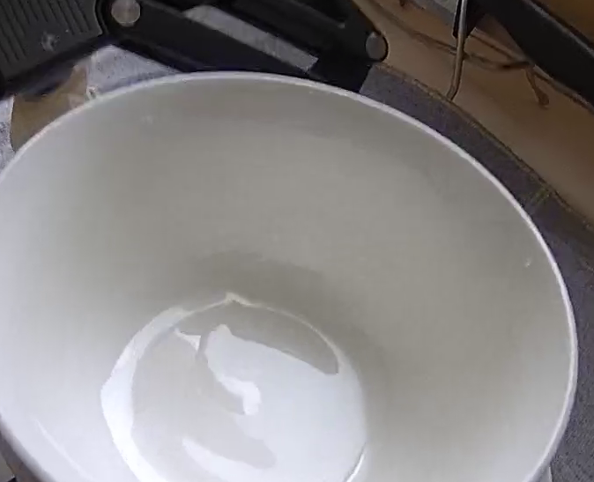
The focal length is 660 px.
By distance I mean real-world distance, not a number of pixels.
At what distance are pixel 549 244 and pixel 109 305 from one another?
0.781ft

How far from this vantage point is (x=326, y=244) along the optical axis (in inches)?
5.80

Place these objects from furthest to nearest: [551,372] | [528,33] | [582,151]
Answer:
[582,151], [528,33], [551,372]

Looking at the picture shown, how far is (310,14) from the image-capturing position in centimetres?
17.1

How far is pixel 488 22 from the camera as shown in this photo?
1.127 feet

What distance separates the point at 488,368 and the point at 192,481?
0.060 meters

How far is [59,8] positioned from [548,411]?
131mm

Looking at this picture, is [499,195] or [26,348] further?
[499,195]

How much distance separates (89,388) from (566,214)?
275 mm

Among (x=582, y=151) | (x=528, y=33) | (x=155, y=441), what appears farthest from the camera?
(x=582, y=151)

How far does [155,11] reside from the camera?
0.151 metres

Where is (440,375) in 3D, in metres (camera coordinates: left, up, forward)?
(-0.029, -0.026, 0.127)

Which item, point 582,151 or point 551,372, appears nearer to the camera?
point 551,372

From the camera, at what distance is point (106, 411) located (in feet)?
0.400

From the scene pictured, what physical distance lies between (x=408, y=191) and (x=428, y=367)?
37 mm

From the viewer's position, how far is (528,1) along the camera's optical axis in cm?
31.2

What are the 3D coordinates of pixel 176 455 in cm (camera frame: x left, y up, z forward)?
(2.3, -4.1, 12.1)

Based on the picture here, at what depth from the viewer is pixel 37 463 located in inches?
2.94

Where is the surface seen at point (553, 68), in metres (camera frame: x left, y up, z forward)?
(-0.129, 0.090, 0.308)

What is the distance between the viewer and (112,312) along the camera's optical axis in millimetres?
130

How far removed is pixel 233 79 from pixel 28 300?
0.061 metres

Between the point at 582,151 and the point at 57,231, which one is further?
the point at 582,151

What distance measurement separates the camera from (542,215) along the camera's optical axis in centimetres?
31.9
